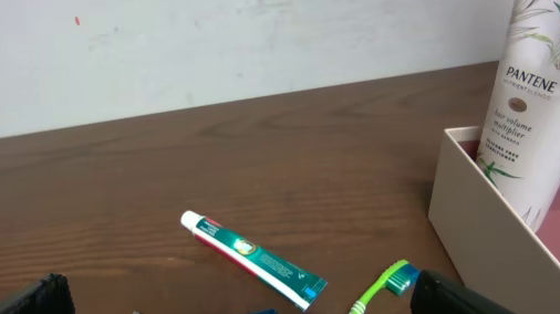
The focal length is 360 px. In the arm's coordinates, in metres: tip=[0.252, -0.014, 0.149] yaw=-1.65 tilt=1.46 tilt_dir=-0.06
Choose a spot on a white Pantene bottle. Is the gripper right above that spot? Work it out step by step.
White Pantene bottle: at (533, 127)
Spot straight below the gripper: below the picture
Offset right in the picture ≈ 0.175 m
Offset up in the picture ≈ 0.130 m
Picture right, in the arm's axes = (cos(yaw), sin(yaw)) = (cos(-1.65), sin(-1.65)) = (-0.079, -0.997)
Picture up, in the arm's axes = (-sin(yaw), cos(yaw)) = (0.997, -0.079)
Move = offset right * picture right + offset up * picture up = 0.175 * (-0.079, -0.997) + 0.130 * (0.997, -0.079) = (0.116, -0.185) m
Target = tip + move = (0.252, -0.014) + (0.116, -0.185) = (0.368, -0.199) m
Distance to move = sqrt(0.116^2 + (-0.185)^2) = 0.218 m
Lined up (within 0.02 m)? 0.218 >= 0.02, so no
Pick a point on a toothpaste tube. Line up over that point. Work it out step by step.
Toothpaste tube: at (300, 285)
Spot straight below the gripper: below the picture
Offset right in the picture ≈ 0.033 m
Offset up in the picture ≈ 0.120 m
Picture right, in the arm's axes = (cos(yaw), sin(yaw)) = (cos(-1.65), sin(-1.65)) = (-0.079, -0.997)
Picture up, in the arm's axes = (-sin(yaw), cos(yaw)) = (0.997, -0.079)
Move = offset right * picture right + offset up * picture up = 0.033 * (-0.079, -0.997) + 0.120 * (0.997, -0.079) = (0.117, -0.042) m
Target = tip + move = (0.252, -0.014) + (0.117, -0.042) = (0.369, -0.056) m
Distance to move = sqrt(0.117^2 + (-0.042)^2) = 0.124 m
Lined up already (within 0.02 m)? 0.124 >= 0.02, so no
